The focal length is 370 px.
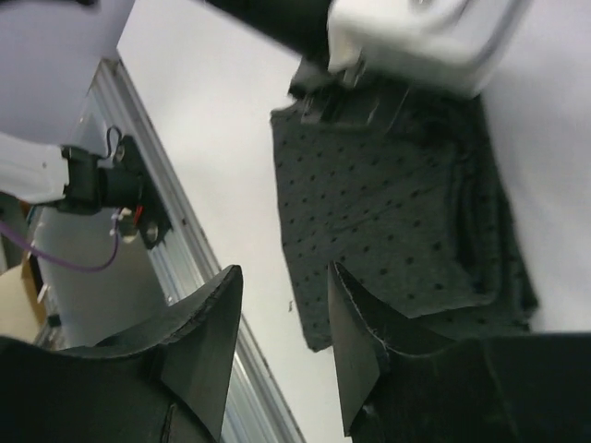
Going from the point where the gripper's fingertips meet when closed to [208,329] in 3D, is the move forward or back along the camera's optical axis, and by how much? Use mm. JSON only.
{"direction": "back", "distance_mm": 62}

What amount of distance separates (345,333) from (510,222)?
0.693 feet

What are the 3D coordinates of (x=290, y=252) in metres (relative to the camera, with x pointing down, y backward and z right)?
(0.028, -0.363, -0.007)

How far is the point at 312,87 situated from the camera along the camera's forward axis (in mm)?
202

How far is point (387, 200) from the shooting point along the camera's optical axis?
29.5 centimetres

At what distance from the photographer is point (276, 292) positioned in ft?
1.309

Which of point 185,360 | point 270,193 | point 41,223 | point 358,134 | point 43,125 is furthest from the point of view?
point 41,223

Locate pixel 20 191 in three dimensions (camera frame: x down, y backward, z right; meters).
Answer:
(-0.039, -0.432, -0.331)

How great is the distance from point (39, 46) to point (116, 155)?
0.742ft

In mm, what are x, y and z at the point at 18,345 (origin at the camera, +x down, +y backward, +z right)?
(12, -34, -26)

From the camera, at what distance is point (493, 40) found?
88 mm

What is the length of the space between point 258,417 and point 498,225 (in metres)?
0.336

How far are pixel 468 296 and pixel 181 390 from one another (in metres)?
0.223

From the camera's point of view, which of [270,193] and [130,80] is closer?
[270,193]

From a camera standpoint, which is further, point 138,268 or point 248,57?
point 138,268

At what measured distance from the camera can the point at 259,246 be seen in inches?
16.31

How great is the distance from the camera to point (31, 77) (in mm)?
644

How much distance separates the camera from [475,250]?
251 millimetres

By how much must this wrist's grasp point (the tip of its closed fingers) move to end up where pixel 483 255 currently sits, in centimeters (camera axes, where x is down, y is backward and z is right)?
(0.2, -9.8, 13.2)

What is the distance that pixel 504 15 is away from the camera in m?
0.084

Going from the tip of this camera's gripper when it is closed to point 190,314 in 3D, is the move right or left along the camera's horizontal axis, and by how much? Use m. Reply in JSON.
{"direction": "left", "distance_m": 0.022}

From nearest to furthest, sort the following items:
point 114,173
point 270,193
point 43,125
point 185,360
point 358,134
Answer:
point 185,360, point 358,134, point 270,193, point 114,173, point 43,125

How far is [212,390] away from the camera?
0.092 metres

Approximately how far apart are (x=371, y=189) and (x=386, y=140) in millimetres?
41

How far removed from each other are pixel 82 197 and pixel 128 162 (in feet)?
0.427

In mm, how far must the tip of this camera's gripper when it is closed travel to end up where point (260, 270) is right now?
269

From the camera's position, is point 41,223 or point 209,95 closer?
point 209,95
